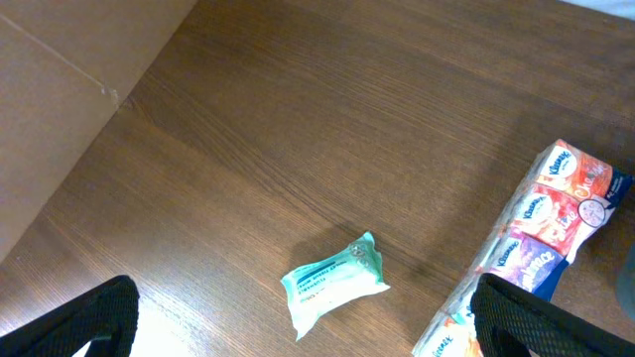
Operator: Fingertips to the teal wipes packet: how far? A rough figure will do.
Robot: 26 centimetres.
